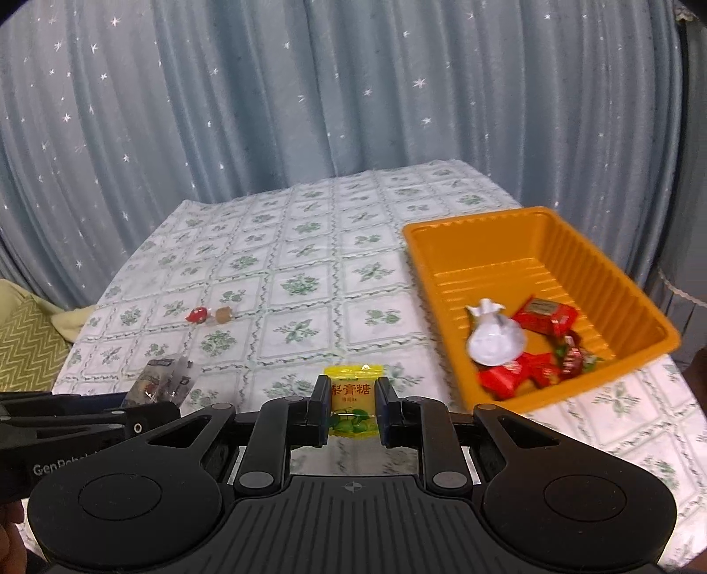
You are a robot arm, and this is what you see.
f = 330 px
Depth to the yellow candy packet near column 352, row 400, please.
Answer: 135 mm
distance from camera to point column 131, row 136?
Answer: 679 mm
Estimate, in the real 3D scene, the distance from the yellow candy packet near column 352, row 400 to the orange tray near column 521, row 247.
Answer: 368 mm
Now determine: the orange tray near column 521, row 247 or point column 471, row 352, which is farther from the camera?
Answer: The orange tray near column 521, row 247
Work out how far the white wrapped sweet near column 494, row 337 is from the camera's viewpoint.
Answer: 276 mm
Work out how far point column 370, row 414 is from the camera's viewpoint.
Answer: 132 mm
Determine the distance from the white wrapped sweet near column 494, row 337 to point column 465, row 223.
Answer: 173 mm
